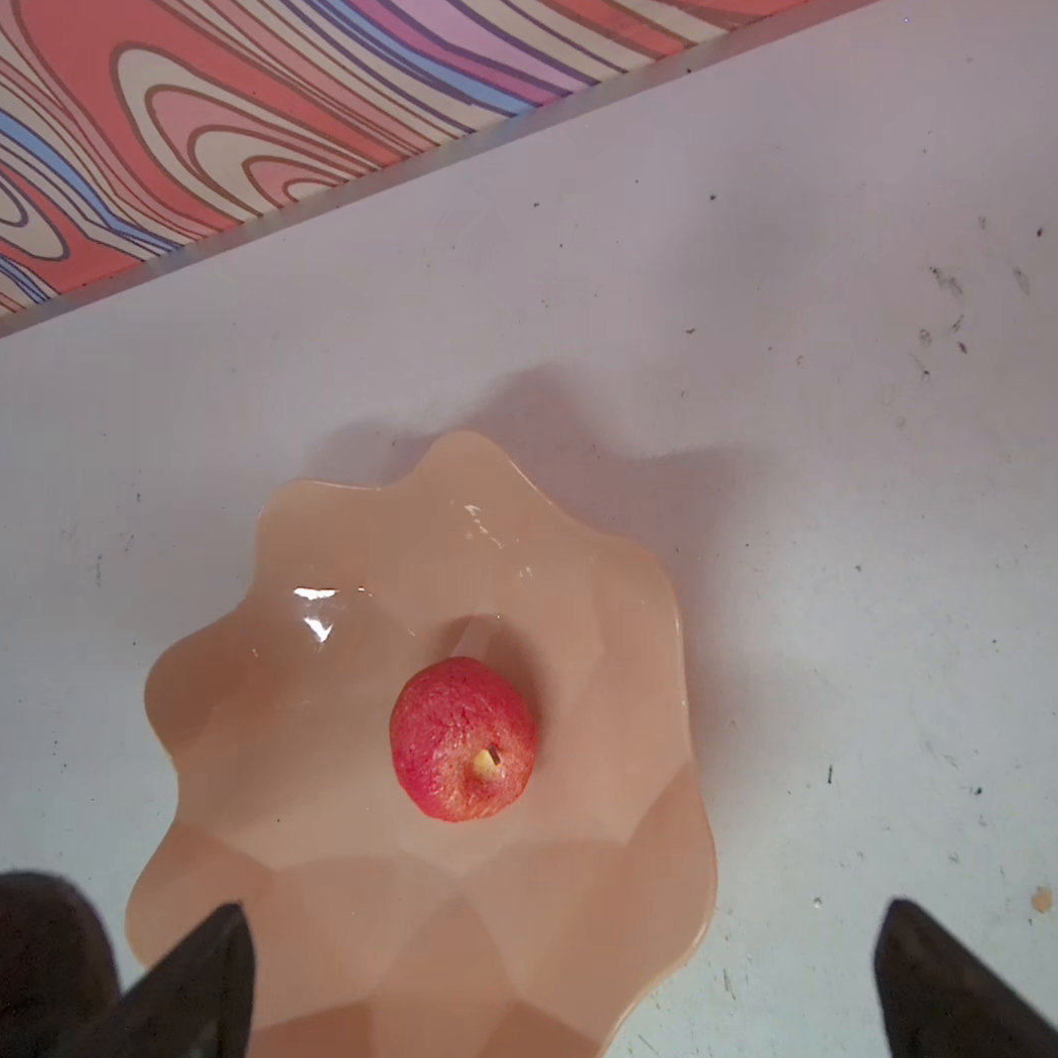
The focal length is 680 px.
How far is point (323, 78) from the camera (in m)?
0.415
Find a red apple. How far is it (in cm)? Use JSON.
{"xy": [461, 717], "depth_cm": 27.1}
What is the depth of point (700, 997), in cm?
25.7
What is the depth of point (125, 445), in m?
0.469
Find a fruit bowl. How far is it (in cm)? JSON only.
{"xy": [461, 952], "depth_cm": 27.9}
